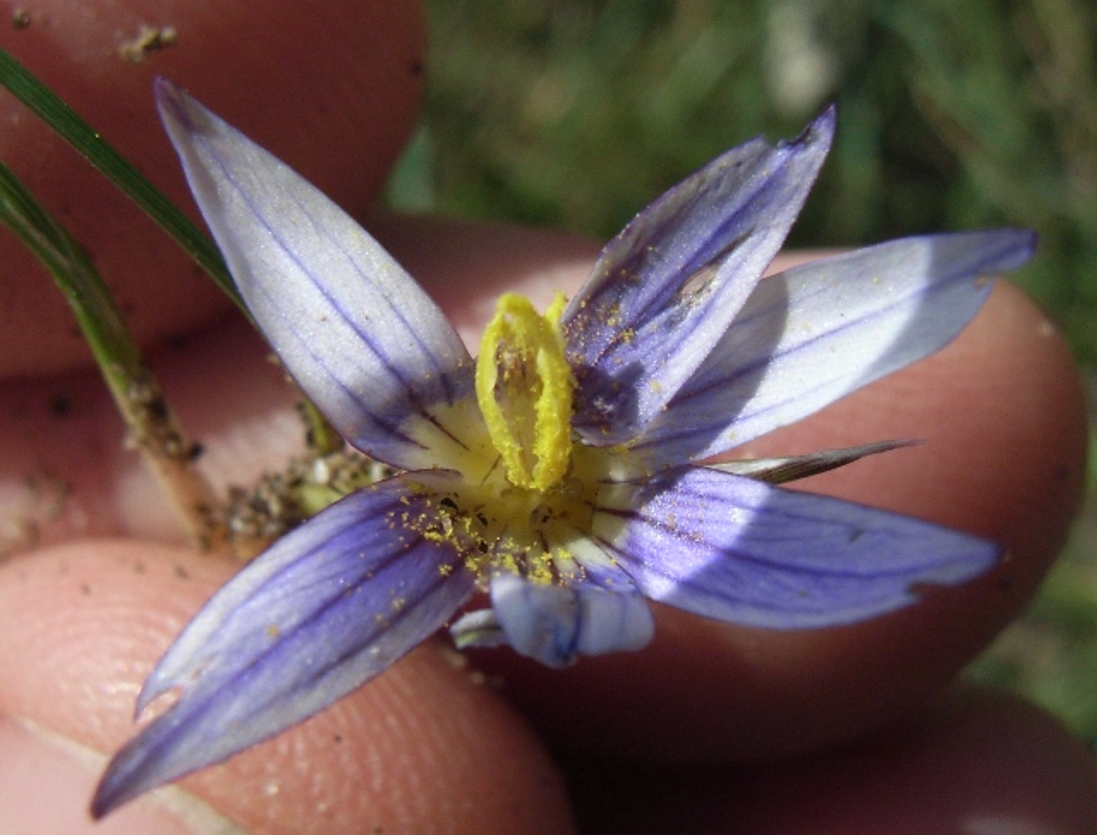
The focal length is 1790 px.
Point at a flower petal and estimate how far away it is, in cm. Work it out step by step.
Location: (776, 550)
Edge pixels: (594, 530), (989, 567)
Size in pixels = √((989 − 594)² + (567 − 530)²) = 397 px
True size ≈ 1.2 cm
Distance = focal length × true size / size in pixels = 1790 × 1.2 / 397 = 5.4 cm
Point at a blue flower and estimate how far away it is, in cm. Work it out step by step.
Location: (553, 440)
Edge pixels: (148, 681), (1027, 255)
Size in pixels = √((1027 − 148)² + (681 − 255)²) = 977 px
True size ≈ 3.1 cm
Distance = focal length × true size / size in pixels = 1790 × 3.1 / 977 = 5.7 cm
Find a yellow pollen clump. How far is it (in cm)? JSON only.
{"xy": [527, 392], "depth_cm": 6.1}
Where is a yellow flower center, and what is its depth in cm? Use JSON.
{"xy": [517, 459], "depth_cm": 5.9}
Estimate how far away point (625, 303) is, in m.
0.059
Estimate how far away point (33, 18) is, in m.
0.065
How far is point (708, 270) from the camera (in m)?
0.058
